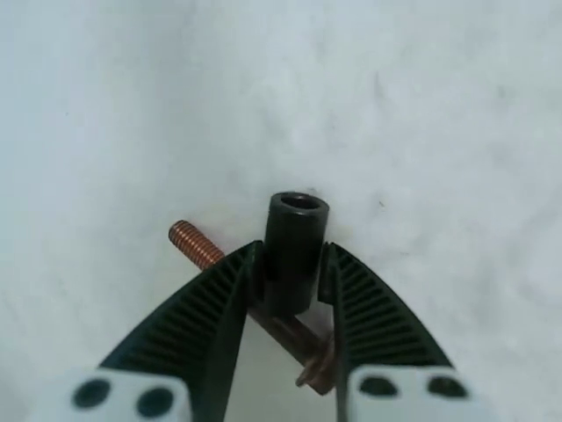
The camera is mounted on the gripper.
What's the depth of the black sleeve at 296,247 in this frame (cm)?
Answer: The depth is 11.8 cm.
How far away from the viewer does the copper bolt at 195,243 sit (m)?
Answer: Depth: 0.143 m.
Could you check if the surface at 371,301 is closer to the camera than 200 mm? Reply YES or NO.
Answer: YES.
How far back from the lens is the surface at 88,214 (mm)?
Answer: The depth is 171 mm.
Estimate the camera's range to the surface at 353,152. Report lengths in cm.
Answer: It's about 11.6 cm away.
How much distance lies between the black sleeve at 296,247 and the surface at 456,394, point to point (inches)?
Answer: Roughly 2.3 in in a straight line.
